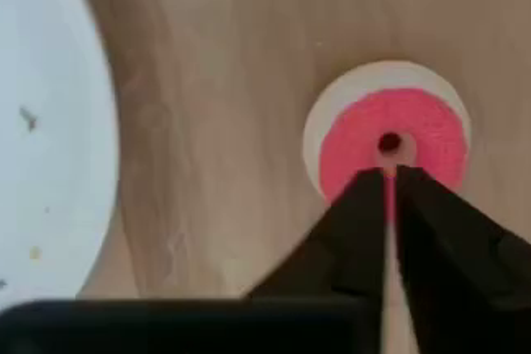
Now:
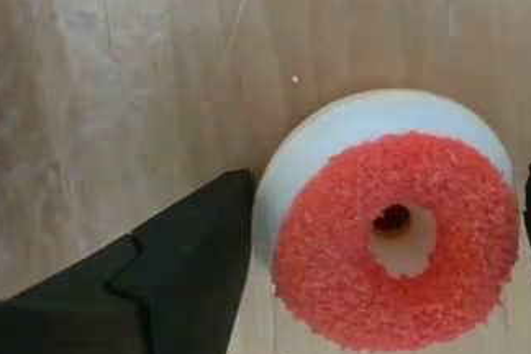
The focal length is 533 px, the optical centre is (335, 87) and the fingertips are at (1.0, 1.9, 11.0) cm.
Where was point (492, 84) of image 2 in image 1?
[447, 47]
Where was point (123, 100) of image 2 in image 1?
[210, 63]
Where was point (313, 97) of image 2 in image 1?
[332, 57]
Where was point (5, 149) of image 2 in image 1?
[135, 95]
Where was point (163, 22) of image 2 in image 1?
[232, 11]
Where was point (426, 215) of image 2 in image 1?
[410, 138]
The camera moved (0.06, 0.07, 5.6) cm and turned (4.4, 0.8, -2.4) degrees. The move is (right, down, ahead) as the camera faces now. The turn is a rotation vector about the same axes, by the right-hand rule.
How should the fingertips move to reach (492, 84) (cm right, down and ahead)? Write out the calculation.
In image 1: (447, 47)
Lens distortion: small
Corrected for the turn = (447, 47) rotated by (-4.4, -0.8, 2.4) degrees = (440, 93)
Disparity in x = 440 - 492 = -52 px
Pixels from centre = 440 - 335 = 105 px
Depth = (focal length · move right - pixels from centre · move ahead) / disparity = (533 · 0.06 - 105 · 5.6) / (-52) = (31.98 - 588) / (-52) = -556.02 / (-52) = 10.7 cm
Right of the camera = (x - centre x) · depth / focal length = (492 - 335) · 10.7 / 533 = 3.2 cm
Down from the camera = (y - centre y) · depth / focal length = (84 - 87) · 10.7 / 533 = -0.1 cm
From the fingertips = (right, down, depth) - fingertips = (3.2, -0.1, 10.7) - (1.0, 1.9, 11.0) = (2.2, -2.0, -0.3) cm
Between the fingers? no
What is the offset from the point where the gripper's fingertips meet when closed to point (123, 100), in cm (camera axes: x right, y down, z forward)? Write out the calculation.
In image 1: (210, 63)
Lens distortion: small
Corrected for the turn = (210, 63) rotated by (-4.4, -0.8, 2.4) degrees = (202, 99)
Disparity in x = 202 - 123 = 79 px
Pixels from centre = 202 - 335 = -133 px
Depth = (focal length · move right - pixels from centre · move ahead) / disparity = (533 · 0.06 - (-133) · 5.6) / 79 = (31.98 - (-744.8)) / 79 = 776.78 / 79 = 9.8 cm
Right of the camera = (x - centre x) · depth / focal length = (123 - 335) · 9.8 / 533 = -3.9 cm
Down from the camera = (y - centre y) · depth / focal length = (100 - 87) · 9.8 / 533 = 0.2 cm
From the fingertips = (right, down, depth) - fingertips = (-3.9, 0.2, 9.8) - (1.0, 1.9, 11.0) = (-4.9, -1.7, -1.2) cm
Between the fingers? no
